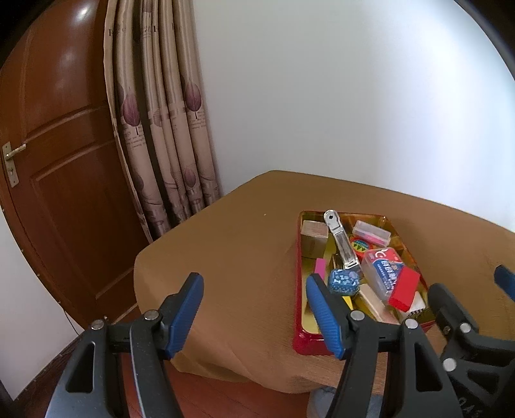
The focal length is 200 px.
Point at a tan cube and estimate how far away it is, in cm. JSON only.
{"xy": [313, 232], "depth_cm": 25.6}
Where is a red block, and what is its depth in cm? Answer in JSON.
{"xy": [401, 299], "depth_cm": 14.4}
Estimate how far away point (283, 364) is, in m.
0.20
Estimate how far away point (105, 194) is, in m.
0.67
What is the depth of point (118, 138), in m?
0.58
